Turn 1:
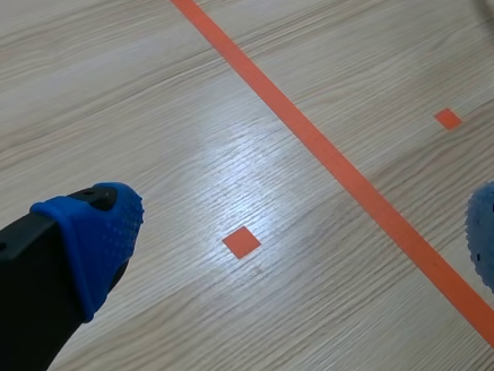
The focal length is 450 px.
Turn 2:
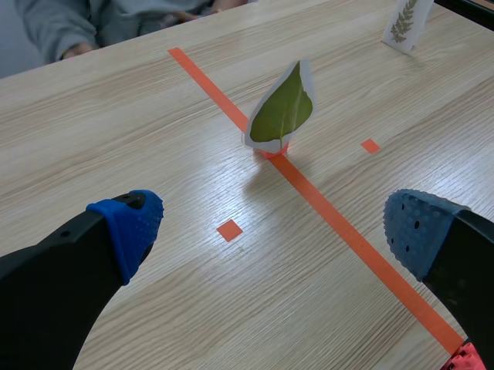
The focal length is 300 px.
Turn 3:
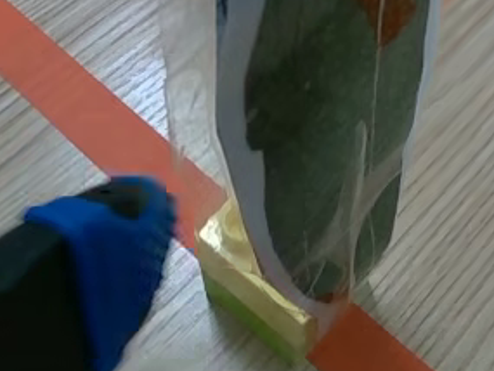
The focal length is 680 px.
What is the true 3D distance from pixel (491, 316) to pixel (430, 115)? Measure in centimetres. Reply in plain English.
Measured in 3D, the distance from pixel (491, 316) to pixel (430, 115) is 6.7 centimeters.
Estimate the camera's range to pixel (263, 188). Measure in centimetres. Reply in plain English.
Pixel (263, 188) sits 10.3 centimeters from the camera.
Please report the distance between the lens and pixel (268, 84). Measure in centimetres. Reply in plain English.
By my estimate, pixel (268, 84) is 9.1 centimeters from the camera.
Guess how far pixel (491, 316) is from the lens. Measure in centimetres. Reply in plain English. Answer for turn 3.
Pixel (491, 316) is at a depth of 18.5 centimeters.
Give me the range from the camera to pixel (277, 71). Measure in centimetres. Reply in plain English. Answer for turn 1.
The camera depth at pixel (277, 71) is 41.4 centimeters.
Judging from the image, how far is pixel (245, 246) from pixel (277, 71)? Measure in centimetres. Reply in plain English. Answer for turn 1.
A string stretched from pixel (245, 246) to pixel (277, 71) would measure 18.0 centimeters.
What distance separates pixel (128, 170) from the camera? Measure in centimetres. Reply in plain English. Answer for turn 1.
By my estimate, pixel (128, 170) is 35.5 centimeters from the camera.
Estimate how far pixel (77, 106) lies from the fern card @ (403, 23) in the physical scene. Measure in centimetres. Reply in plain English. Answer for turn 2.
The fern card @ (403, 23) and pixel (77, 106) sit about 51.4 centimeters from each other.
